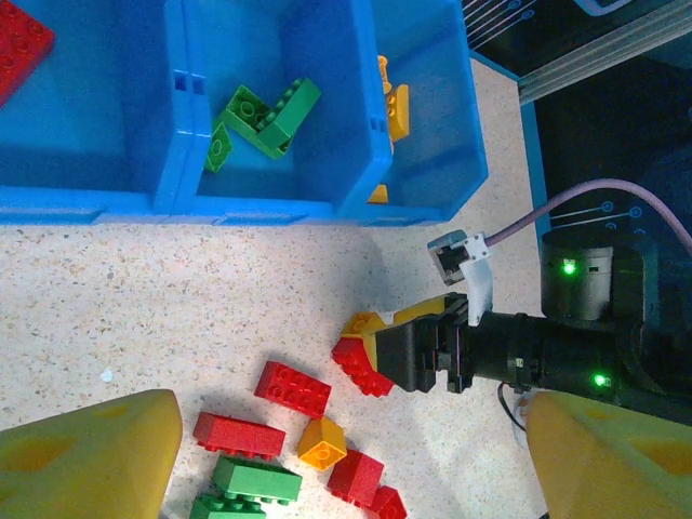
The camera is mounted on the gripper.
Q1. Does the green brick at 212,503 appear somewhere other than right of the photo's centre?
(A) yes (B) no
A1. A

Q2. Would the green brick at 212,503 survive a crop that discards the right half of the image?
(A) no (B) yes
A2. B

